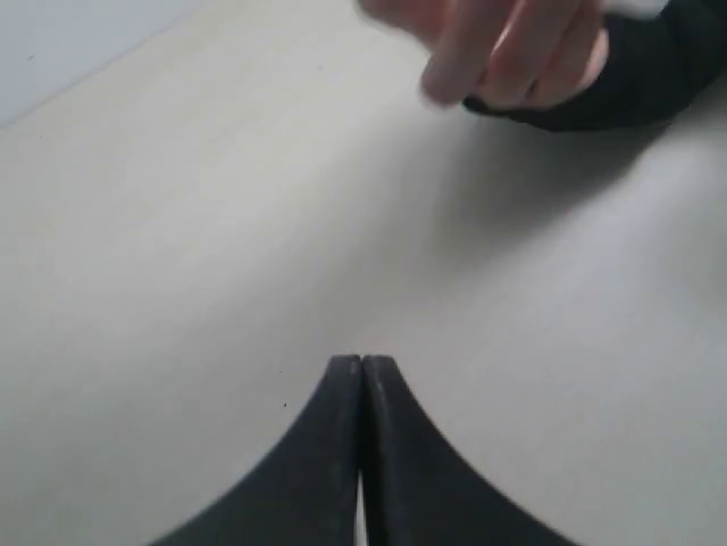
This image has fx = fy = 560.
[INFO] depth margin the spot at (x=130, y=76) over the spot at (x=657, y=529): 18.5 centimetres
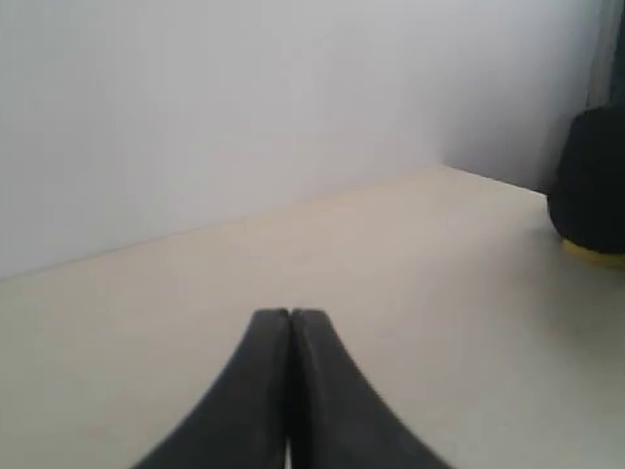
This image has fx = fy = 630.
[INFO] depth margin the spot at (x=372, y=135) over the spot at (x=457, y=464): 55.9 centimetres
